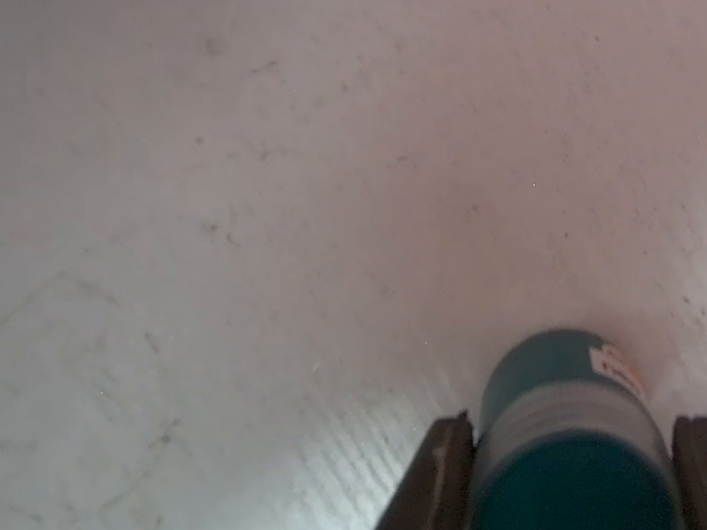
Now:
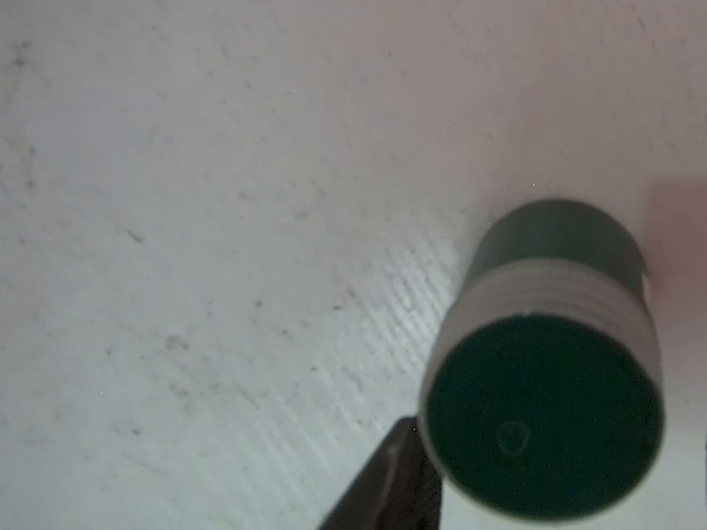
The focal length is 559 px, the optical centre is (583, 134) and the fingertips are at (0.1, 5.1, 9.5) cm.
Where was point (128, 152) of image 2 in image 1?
[259, 511]
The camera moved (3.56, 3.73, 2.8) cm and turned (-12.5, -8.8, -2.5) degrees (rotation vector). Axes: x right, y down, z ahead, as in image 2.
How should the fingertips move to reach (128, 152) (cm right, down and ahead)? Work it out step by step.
In image 1: (259, 511)
Lens distortion: small
Without the rotation = (259, 511) rotated by (12.5, 8.8, 2.5) degrees = (381, 326)
Parallax in x = 381 − 128 = 253 px
Pixels from centre = 381 − 583 = -202 px
Depth = (focal length × move right − pixels from centre × move ahead) / parallax = (559 × 3.56 − (-202) × 2.8) / 253 = (1990.04 − (-565.6)) / 253 = 2555.64 / 253 = 10.1 cm
Right of the camera = (x − centre x) × depth / focal length = (128 − 583) × 10.1 / 559 = -8.2 cm
Down from the camera = (y − centre y) × depth / focal length = (152 − 134) × 10.1 / 559 = 0.3 cm
Offset = (right, down, depth) − fingertips = (-8.2, 0.3, 10.1) − (0.1, 5.1, 9.5) = (-8.3, -4.8, 0.6) cm
Would the fingertips close on that exact spot? no
